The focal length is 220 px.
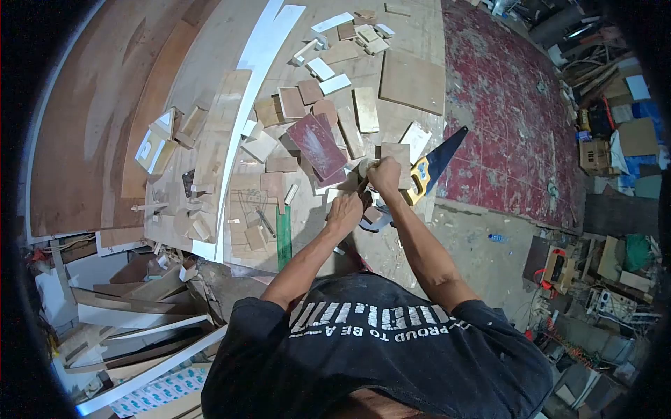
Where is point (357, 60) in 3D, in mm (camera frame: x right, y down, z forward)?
(39, -572, 633)

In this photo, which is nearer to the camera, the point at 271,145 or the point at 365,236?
the point at 271,145

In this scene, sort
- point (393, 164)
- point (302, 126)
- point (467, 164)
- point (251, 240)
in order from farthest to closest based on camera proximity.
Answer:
point (467, 164) > point (251, 240) > point (302, 126) > point (393, 164)

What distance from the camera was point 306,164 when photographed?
643mm

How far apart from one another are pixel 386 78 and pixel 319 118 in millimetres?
294

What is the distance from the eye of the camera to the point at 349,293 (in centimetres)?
37.3

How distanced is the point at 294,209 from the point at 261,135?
0.872 ft

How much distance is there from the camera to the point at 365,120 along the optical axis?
2.122 ft

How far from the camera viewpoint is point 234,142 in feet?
1.964

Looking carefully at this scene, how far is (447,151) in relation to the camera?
2.318ft

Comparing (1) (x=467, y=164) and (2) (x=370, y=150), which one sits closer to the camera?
(2) (x=370, y=150)

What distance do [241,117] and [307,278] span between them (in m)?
0.551

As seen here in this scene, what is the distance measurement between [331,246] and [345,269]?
9.60 inches

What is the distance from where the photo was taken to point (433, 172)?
0.693 m

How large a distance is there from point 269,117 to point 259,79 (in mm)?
158

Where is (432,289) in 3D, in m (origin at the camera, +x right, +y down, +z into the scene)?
(0.163, 0.139, 0.373)

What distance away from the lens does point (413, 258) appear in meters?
0.421

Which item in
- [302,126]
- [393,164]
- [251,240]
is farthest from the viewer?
[251,240]

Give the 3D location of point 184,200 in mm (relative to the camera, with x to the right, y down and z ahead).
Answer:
(-584, -57, 608)

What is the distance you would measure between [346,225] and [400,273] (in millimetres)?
335

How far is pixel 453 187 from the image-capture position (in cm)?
133.7

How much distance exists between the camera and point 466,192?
1.360m

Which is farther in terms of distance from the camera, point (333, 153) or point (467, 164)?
point (467, 164)
